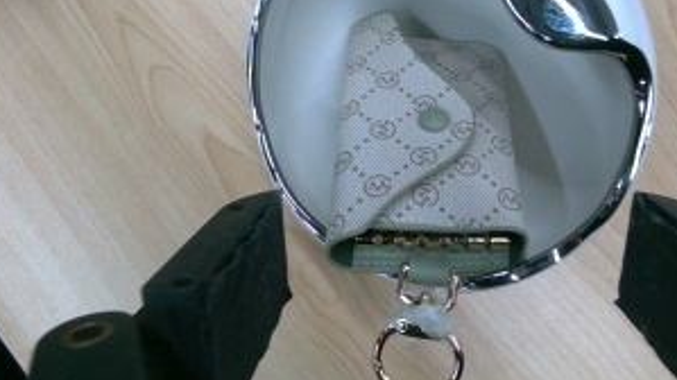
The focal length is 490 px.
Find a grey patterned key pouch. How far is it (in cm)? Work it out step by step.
Location: (426, 229)
Edges: (335, 177), (520, 197)
Size in the image = sqrt((520 - 335)**2 + (197 - 177)**2) = 186 px
True size ~ 6.0 cm
Distance from the camera = focal length * true size / size in the image = 490 * 6.0 / 186 = 15.8 cm
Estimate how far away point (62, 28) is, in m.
0.235
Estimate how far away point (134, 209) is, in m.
0.232
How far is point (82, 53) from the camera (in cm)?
23.4
